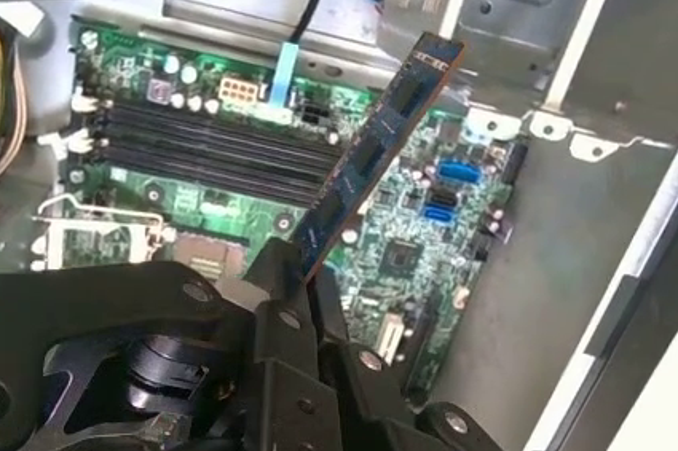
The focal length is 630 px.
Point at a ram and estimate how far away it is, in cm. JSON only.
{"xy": [378, 150], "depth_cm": 14.3}
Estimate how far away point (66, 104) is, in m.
0.342
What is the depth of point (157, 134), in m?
0.333
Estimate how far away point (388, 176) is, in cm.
34.8
